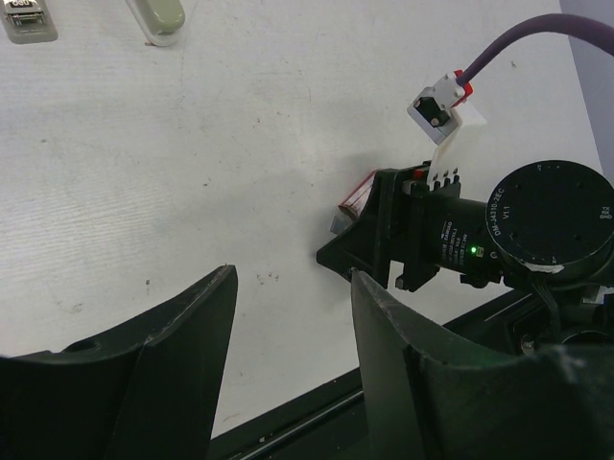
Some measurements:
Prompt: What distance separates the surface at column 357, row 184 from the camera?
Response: 413 millimeters

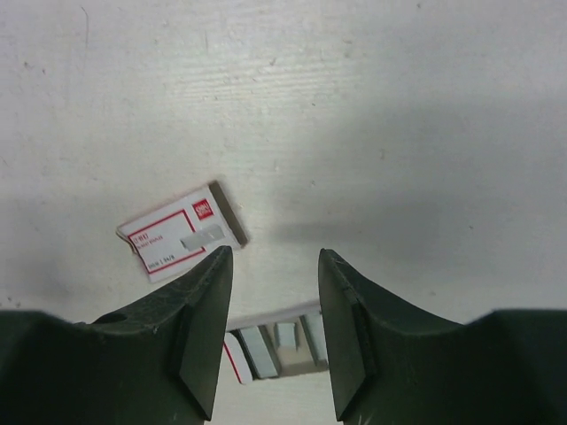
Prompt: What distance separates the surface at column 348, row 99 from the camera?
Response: 171 millimeters

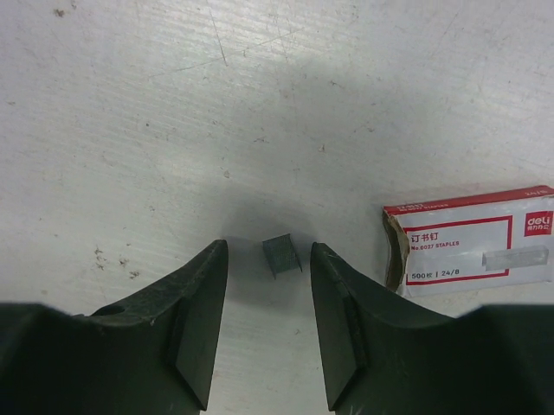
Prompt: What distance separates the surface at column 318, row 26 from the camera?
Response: 122 millimeters

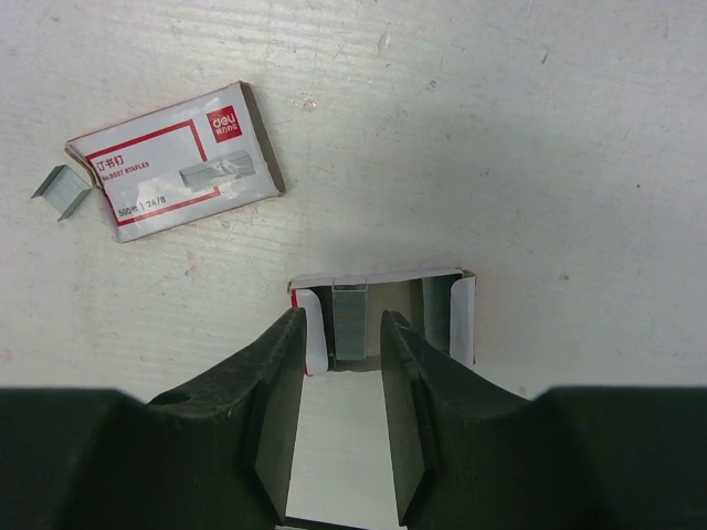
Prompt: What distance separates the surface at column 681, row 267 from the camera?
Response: 165 millimeters

